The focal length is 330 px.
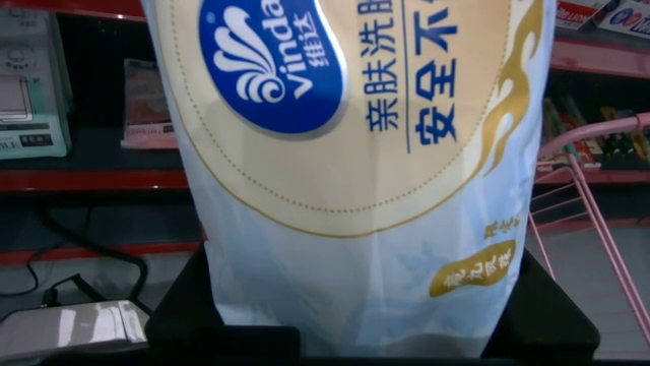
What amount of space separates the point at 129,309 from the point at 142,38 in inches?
25.65

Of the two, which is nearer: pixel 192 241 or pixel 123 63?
pixel 123 63

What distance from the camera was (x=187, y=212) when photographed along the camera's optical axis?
1.026 meters

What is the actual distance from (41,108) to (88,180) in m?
0.145

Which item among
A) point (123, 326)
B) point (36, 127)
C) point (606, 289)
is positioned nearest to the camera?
point (36, 127)

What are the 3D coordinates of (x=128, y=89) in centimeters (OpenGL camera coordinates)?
(-38.9, 18.6, -67.4)

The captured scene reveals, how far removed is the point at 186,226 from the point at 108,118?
1.415 ft

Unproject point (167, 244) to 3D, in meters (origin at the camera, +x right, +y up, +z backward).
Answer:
(-0.458, -0.187, -0.994)

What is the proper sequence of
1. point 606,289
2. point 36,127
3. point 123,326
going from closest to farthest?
point 36,127, point 123,326, point 606,289

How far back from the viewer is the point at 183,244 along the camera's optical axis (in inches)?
39.77

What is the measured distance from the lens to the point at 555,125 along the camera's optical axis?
0.951 metres

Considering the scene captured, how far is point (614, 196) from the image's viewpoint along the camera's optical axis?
4.745ft

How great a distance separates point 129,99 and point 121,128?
0.062 metres

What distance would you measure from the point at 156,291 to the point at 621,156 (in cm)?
146.2

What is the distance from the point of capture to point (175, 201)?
3.363 ft

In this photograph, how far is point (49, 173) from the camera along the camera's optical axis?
23.91 inches

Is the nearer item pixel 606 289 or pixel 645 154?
pixel 645 154

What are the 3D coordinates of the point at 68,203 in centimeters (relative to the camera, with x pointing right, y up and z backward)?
(-71.8, -6.3, -94.9)

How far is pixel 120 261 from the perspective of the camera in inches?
39.42

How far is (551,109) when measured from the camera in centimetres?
97.6

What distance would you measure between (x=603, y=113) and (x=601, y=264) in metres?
0.716

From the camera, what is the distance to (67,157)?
624 mm

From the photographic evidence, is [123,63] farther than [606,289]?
No
